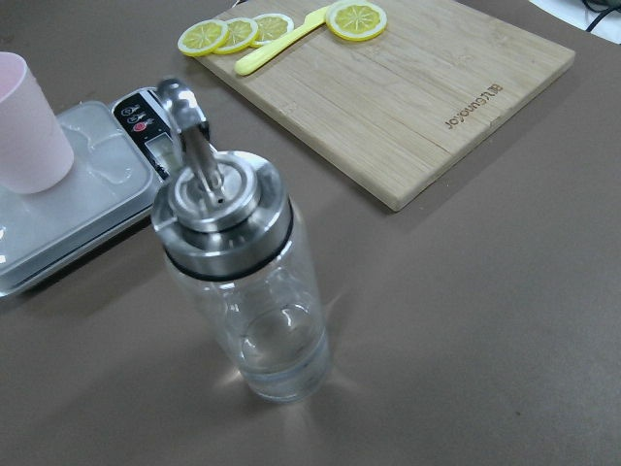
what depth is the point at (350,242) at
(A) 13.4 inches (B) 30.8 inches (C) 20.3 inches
A
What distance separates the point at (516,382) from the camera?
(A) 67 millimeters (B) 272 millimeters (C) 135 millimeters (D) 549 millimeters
B
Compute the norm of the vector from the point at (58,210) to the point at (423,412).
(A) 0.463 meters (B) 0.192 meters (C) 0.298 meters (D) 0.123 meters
C
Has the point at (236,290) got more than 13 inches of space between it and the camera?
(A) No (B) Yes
A
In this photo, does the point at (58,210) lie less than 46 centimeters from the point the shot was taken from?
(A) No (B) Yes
B
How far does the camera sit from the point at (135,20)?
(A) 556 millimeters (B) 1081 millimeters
A
